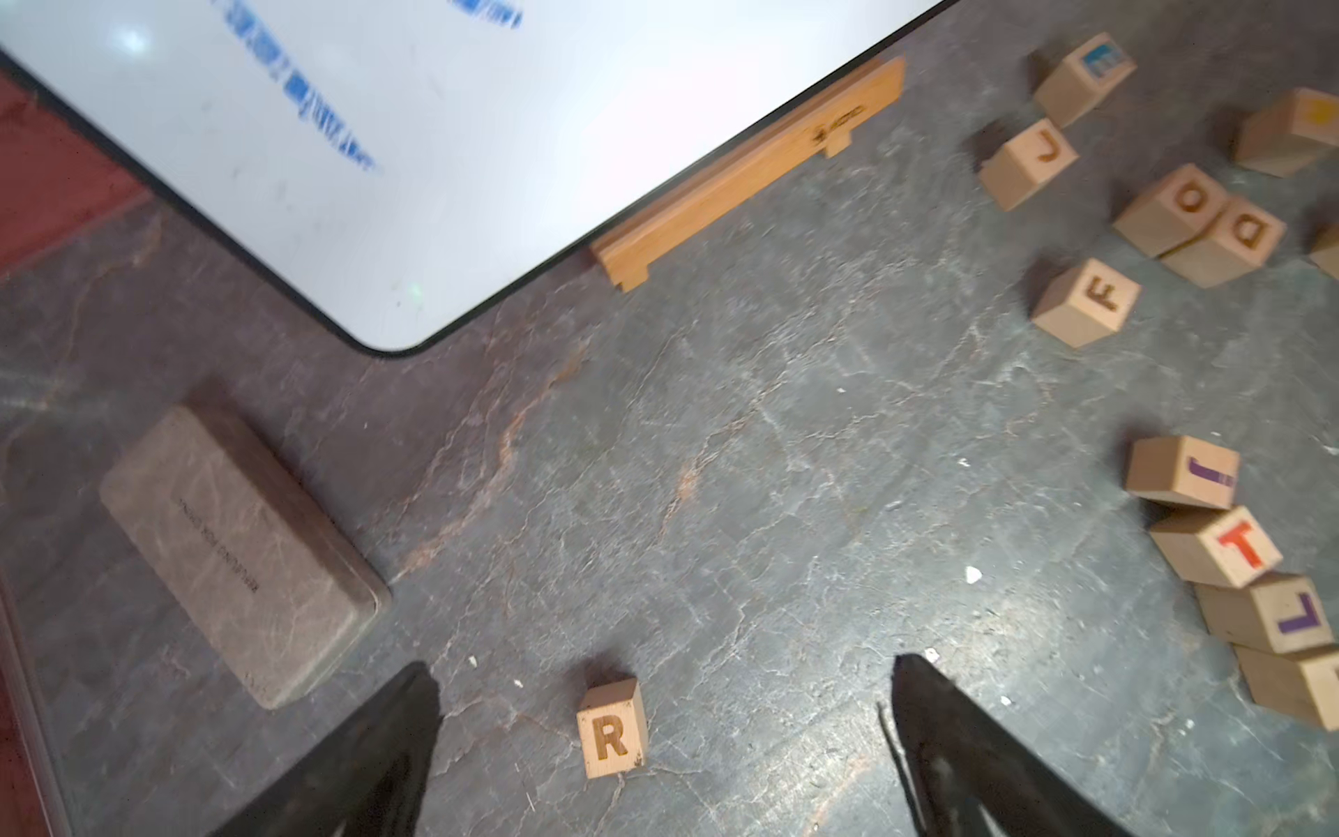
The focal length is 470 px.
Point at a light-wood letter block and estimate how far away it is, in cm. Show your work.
Pixel: (611, 716)
Edges: (580, 734), (645, 722)
Span in the image = √((645 − 580)² + (734 − 722)²) = 66 px
Actual span ≈ 3.3 cm
Distance = focal length × actual span ÷ span in the image = 470 × 3.3 ÷ 66 = 23.5 cm
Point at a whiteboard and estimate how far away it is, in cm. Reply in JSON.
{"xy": [402, 144], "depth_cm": 18.3}
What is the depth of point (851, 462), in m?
0.28
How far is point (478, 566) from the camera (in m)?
0.28
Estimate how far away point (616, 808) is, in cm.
25.6
